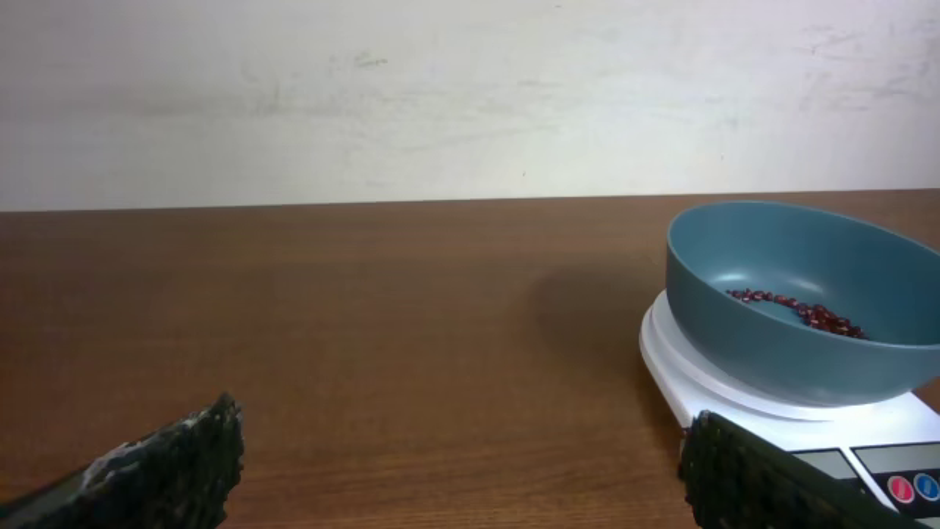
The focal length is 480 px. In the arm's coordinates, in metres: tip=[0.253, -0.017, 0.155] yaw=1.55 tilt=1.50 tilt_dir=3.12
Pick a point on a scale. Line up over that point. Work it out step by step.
Scale: at (870, 443)
Where the gripper would land: below the image
Gap right in the image ≈ 0.229 m
Gap up in the image ≈ 0.118 m
Image right, in the arm's axes = (cos(yaw), sin(yaw)) = (cos(1.55), sin(1.55)) = (0.021, 1.000)
Image up, in the arm's axes = (-sin(yaw), cos(yaw)) = (-1.000, 0.021)
Move = gap right * image right + gap up * image up = 0.229 * (0.021, 1.000) + 0.118 * (-1.000, 0.021) = (-0.113, 0.231) m
Goal = tip + move = (0.253, -0.017) + (-0.113, 0.231) = (0.140, 0.214) m
Distance to move = sqrt((-0.113)^2 + 0.231^2) = 0.257 m
Lined up before moving (within 0.02 m)? 0.257 >= 0.02, so no
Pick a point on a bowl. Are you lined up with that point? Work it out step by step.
Bowl: at (801, 252)
Where the gripper would land: below the image
Gap right in the image ≈ 0.250 m
Gap up in the image ≈ 0.249 m
Image right, in the arm's axes = (cos(yaw), sin(yaw)) = (cos(1.55), sin(1.55)) = (0.021, 1.000)
Image up, in the arm's axes = (-sin(yaw), cos(yaw)) = (-1.000, 0.021)
Move = gap right * image right + gap up * image up = 0.250 * (0.021, 1.000) + 0.249 * (-1.000, 0.021) = (-0.244, 0.255) m
Goal = tip + move = (0.253, -0.017) + (-0.244, 0.255) = (0.009, 0.238) m
Distance to move = sqrt((-0.244)^2 + 0.255^2) = 0.353 m
Lined up (within 0.02 m)? 0.353 >= 0.02, so no
